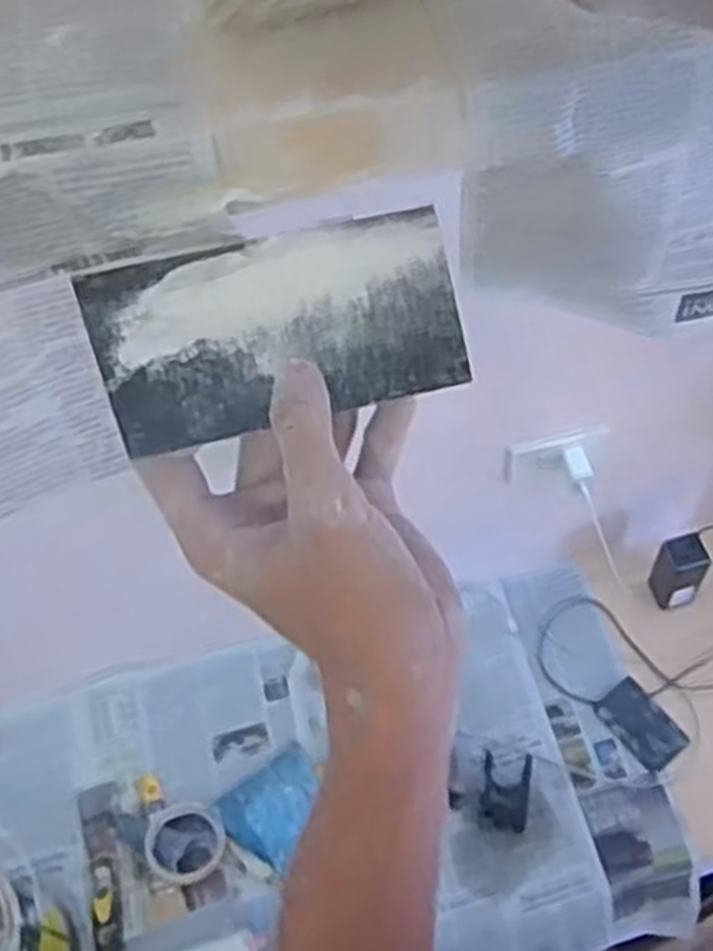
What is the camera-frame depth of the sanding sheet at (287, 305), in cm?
37.6
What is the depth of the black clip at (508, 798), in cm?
122.4
